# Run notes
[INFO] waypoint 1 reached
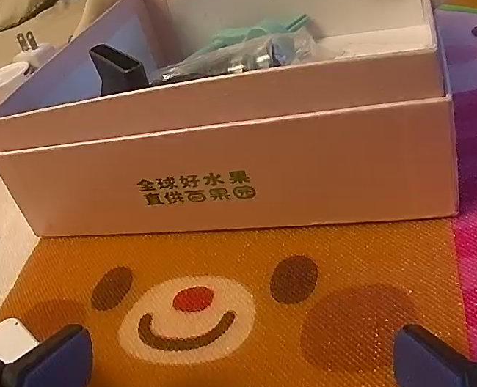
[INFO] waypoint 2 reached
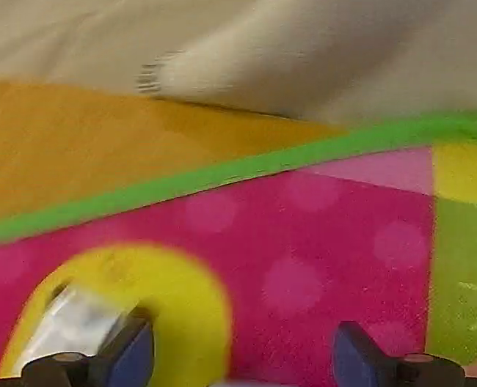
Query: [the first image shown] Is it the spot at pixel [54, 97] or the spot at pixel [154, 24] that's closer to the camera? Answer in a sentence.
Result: I'd say the spot at pixel [54, 97].
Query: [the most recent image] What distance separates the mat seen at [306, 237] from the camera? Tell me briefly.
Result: Around 0.225 metres.
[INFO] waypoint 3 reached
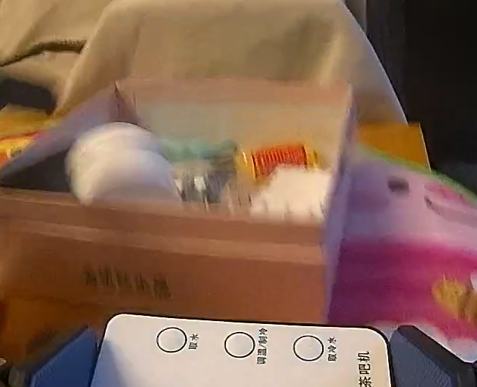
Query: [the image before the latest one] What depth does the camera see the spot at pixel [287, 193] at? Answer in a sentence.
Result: That's 0.238 metres.
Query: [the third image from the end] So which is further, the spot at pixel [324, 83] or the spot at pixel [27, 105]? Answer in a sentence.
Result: The spot at pixel [27, 105], it's more distant.
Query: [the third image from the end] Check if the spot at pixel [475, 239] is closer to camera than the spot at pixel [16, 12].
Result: yes
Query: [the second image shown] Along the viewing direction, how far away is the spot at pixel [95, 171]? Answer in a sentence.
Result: The camera is 0.250 metres from the spot at pixel [95, 171].
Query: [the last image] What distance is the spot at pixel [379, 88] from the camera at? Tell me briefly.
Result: Looks like 0.516 metres.
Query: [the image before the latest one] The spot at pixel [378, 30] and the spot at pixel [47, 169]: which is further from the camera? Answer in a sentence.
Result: The spot at pixel [47, 169] is the farther one.
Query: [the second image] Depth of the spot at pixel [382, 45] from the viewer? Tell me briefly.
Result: Somewhere near 0.222 metres.
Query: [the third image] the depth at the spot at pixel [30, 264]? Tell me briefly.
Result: 0.284 metres from the camera.
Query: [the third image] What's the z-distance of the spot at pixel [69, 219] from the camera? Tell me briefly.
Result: 0.263 metres from the camera.
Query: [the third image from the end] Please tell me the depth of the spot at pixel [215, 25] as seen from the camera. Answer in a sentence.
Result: It's roughly 0.376 metres from the lens.
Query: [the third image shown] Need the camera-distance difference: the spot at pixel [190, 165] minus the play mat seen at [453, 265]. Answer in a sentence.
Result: It's 0.087 metres farther away.
